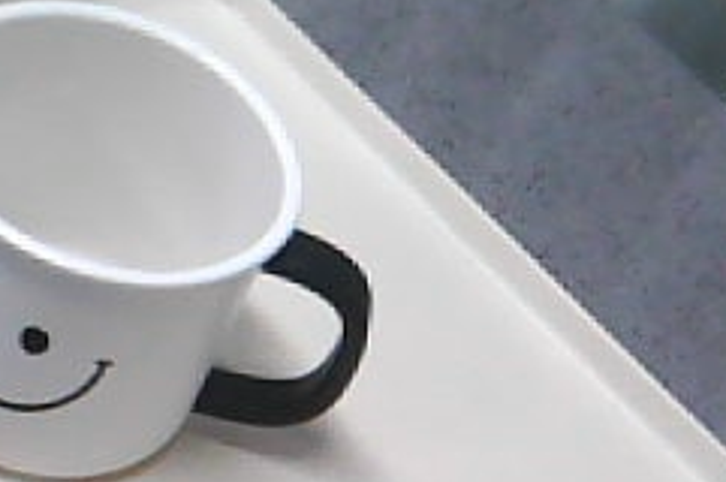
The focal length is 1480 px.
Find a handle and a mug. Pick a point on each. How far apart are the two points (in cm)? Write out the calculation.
Handle: at (308, 263), depth ≈ 36.6 cm
Mug: at (100, 203), depth ≈ 40.8 cm
Gap across the image ≈ 5.9 cm
Depth gap = 40.8 − 36.6 = 4.2 cm
Distance = √(gap across the image² + depth gap²) = √(5.9² + 4.2²) = 7.2 cm
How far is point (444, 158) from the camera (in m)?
0.538
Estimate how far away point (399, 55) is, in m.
0.565
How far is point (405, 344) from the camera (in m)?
0.468
